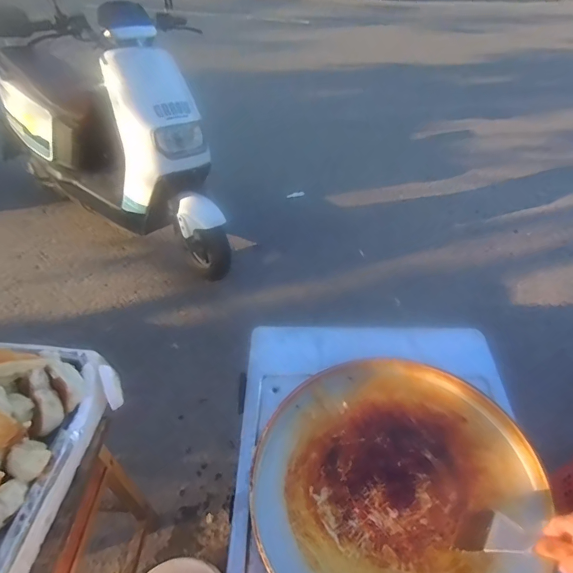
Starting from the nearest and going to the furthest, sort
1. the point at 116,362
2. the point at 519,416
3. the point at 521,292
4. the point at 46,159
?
the point at 519,416 → the point at 116,362 → the point at 521,292 → the point at 46,159

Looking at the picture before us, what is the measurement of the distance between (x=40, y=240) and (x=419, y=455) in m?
2.355

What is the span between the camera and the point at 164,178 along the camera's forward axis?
1970 millimetres

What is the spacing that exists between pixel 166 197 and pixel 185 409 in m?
0.984

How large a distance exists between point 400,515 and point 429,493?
7.3 cm

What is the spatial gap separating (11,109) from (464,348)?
2.338 metres

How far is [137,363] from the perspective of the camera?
5.707ft

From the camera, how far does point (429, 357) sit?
3.412 feet

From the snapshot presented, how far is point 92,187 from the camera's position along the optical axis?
2.214 metres

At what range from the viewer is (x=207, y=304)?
2.105m

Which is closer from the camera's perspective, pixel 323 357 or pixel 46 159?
pixel 323 357

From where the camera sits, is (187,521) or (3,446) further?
(187,521)

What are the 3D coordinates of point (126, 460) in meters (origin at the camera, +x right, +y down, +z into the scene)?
(-0.575, 0.635, 1.510)

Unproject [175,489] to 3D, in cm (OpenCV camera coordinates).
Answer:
(-39.4, 72.7, 146.0)

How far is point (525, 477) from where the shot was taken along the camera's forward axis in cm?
74.5

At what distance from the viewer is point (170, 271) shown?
2.308 m

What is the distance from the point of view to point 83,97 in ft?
7.227

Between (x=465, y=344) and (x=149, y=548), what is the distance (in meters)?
1.178

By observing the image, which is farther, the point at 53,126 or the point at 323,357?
the point at 53,126

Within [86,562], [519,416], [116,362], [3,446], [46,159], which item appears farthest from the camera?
[46,159]

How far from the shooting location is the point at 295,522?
2.328ft

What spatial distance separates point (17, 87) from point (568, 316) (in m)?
2.853

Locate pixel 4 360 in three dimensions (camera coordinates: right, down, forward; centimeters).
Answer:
(-52.9, 14.6, 83.1)
